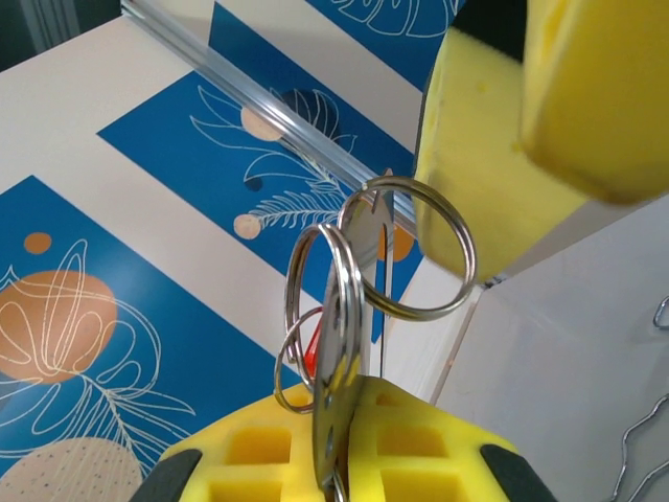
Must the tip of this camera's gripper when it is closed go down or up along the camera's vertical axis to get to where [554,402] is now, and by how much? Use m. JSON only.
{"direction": "down", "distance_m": 0.129}

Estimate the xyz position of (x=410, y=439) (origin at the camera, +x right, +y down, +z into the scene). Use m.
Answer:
(0.013, 0.033, 0.072)

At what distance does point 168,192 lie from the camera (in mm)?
712

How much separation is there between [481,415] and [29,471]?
0.57 m

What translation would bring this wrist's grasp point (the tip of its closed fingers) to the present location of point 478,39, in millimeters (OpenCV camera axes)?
(32, -84, 2)

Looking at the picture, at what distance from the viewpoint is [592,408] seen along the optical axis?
392 millimetres

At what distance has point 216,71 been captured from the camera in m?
0.82

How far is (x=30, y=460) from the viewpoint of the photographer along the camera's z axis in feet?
1.64

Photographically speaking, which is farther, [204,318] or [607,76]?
[204,318]

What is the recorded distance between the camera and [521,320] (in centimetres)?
61.4

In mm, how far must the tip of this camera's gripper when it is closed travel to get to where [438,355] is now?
714

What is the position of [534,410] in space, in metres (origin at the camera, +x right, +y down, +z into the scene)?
(0.225, 0.181, 0.460)

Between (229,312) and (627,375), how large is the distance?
528 millimetres

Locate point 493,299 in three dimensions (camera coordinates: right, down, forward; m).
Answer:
(0.290, 0.090, 0.748)

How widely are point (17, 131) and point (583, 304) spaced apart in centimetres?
88.4

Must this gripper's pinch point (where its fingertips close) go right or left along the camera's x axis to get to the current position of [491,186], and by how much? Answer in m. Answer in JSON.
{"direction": "right", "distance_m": 0.033}

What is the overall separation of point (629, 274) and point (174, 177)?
2.284 feet

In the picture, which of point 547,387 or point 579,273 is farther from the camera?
point 579,273

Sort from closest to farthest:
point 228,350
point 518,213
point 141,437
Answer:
point 518,213, point 141,437, point 228,350

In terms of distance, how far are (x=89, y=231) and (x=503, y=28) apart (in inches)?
27.08

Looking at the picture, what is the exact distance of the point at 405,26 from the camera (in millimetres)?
618

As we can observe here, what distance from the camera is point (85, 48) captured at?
2.541ft

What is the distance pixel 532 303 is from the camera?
2.022 feet

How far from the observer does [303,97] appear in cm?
80.3

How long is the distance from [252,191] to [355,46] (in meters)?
0.31

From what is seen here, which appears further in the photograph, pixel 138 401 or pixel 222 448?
pixel 138 401

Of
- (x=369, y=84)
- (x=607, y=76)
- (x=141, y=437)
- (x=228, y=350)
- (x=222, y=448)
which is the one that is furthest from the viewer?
(x=369, y=84)
